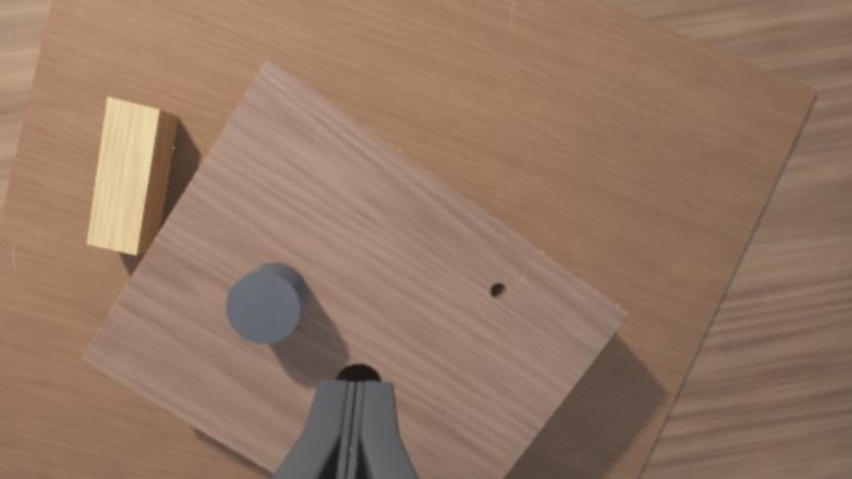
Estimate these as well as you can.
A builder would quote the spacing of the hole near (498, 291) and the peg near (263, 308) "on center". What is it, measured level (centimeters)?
8.3 centimetres
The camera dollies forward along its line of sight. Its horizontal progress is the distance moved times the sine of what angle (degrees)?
9 degrees
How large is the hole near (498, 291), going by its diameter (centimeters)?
0.6 centimetres
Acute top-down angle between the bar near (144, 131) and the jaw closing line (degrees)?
78 degrees
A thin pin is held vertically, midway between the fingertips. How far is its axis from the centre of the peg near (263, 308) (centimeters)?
4.0 centimetres
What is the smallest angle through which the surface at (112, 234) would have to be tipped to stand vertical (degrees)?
90 degrees
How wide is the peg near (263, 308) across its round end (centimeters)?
2.4 centimetres
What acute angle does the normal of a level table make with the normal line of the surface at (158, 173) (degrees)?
90 degrees
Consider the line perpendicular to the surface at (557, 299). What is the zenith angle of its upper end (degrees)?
0 degrees
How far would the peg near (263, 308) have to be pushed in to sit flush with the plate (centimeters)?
2.1 centimetres
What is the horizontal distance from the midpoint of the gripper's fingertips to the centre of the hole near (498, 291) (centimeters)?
5.8 centimetres
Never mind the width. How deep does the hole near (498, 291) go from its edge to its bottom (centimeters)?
1.2 centimetres
